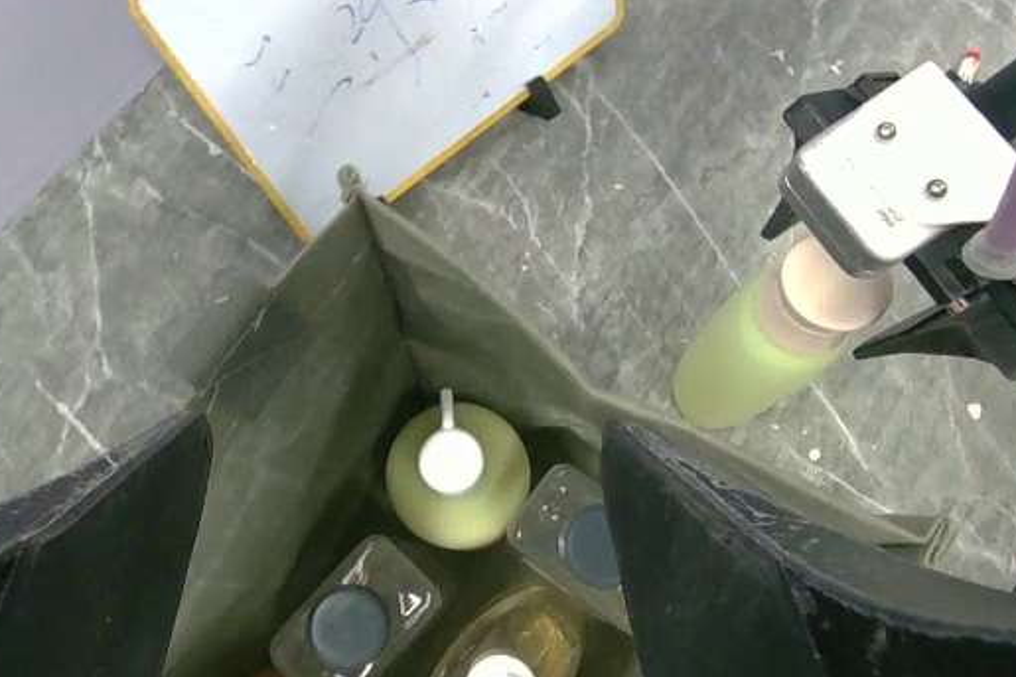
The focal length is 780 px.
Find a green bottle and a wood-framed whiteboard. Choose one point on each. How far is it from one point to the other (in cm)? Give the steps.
Green bottle: at (782, 326), depth ≈ 36.4 cm
Wood-framed whiteboard: at (375, 6), depth ≈ 52.7 cm
Offset in the image plane ≈ 29.7 cm
Depth offset = 52.7 - 36.4 = 16.3 cm
Straight-line distance = √(offset in the image plane² + depth offset²) = √(29.7² + 16.3²) = 33.9 cm
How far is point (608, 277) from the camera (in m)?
0.545
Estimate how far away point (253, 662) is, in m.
0.380
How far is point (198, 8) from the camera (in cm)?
49.8
